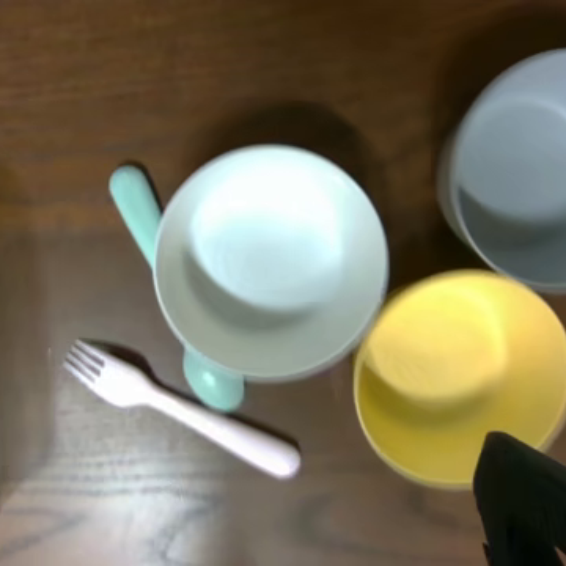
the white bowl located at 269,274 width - 120 mm
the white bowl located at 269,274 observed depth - 307 mm
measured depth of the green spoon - 310 mm
